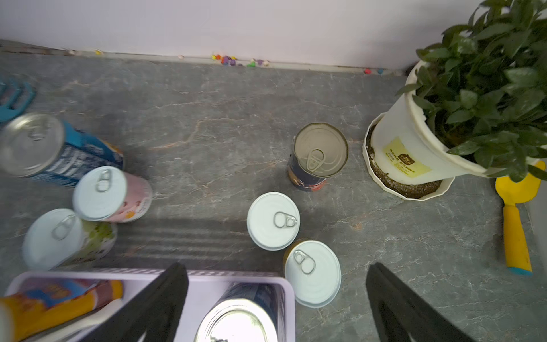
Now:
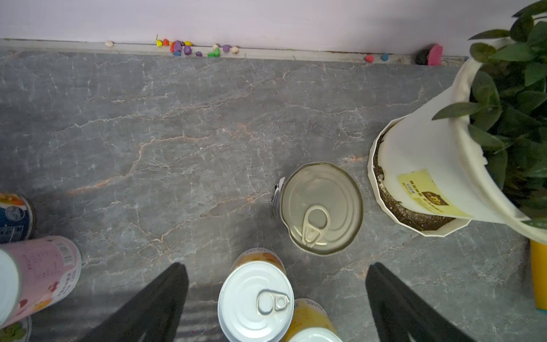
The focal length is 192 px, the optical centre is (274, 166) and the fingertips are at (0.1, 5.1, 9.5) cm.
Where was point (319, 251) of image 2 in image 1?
[318, 175]
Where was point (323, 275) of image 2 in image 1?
[324, 223]
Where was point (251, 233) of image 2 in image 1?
[270, 188]
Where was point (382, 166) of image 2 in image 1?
[373, 146]
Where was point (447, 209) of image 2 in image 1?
[415, 167]
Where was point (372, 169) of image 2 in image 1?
[365, 148]
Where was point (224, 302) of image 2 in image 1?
[252, 217]
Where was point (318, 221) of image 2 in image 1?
[317, 157]
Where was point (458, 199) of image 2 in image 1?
[417, 152]
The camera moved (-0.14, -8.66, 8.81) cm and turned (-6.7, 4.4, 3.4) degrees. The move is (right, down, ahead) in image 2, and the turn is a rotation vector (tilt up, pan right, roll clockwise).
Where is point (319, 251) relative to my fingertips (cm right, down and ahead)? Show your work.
In image 1: (318, 175)
Lens distortion: small
Without the rotation = (318, 175) rotated by (6.7, -4.4, -3.4) degrees = (303, 150)
Parallax in y = 150 - 251 = -101 px
Pixels from centre = 150 - 166 = -16 px
Depth = (focal length * move down - pixels from centre * move ahead) / parallax = (192 * (-8.66) - (-16) * 8.81) / (-101) = (-1662.72 - (-140.96)) / (-101) = -1521.76 / (-101) = 15.1 cm
Right of the camera: about 3.5 cm
Down from the camera: about 6.2 cm
From the fingertips = (right, down, depth) - fingertips = (3.5, 6.2, 15.1) - (0.1, 5.1, 9.5) = (3.4, 1.1, 5.6) cm
Between the fingers? no
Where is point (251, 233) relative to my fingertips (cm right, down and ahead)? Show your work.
In image 1: (270, 188)
Lens distortion: small
Without the rotation = (270, 188) rotated by (6.7, -4.4, -3.4) degrees = (256, 166)
Parallax in y = 166 - 233 = -67 px
Pixels from centre = 166 - 166 = 0 px
Depth = (focal length * move down - pixels from centre * move ahead) / parallax = (192 * (-8.66) - 0 * 8.81) / (-67) = (-1662.72 - 0) / (-67) = -1662.72 / (-67) = 24.8 cm
Right of the camera: about -3.0 cm
Down from the camera: about 8.1 cm
From the fingertips = (right, down, depth) - fingertips = (-3.0, 8.1, 24.8) - (0.1, 5.1, 9.5) = (-3.1, 3.0, 15.3) cm
Between the fingers? no
